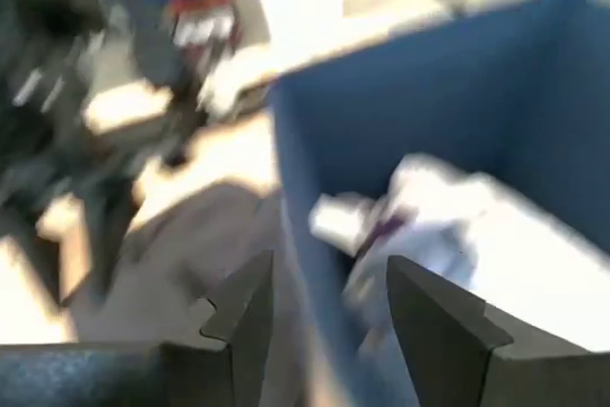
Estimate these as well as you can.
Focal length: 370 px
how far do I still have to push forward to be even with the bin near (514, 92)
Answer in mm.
254 millimetres more.
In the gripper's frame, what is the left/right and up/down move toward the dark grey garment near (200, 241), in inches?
In the end effector's frame, pointing the fingers straight at the dark grey garment near (200, 241) calls for a shift of 4.9 inches to the left and 5.2 inches down.
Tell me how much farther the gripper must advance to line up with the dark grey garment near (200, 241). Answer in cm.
The dark grey garment near (200, 241) is 28.7 centimetres ahead.
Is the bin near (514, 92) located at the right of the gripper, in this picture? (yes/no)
Yes
